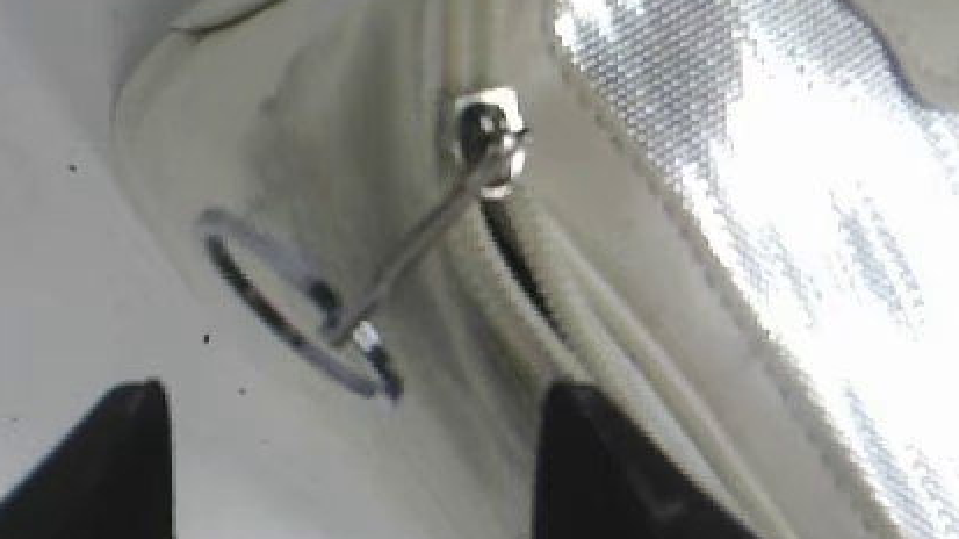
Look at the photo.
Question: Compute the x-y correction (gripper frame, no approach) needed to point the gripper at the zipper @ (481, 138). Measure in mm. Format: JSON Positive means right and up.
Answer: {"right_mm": 13, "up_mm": 34}

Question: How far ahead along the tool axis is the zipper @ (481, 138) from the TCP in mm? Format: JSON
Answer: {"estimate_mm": 15}

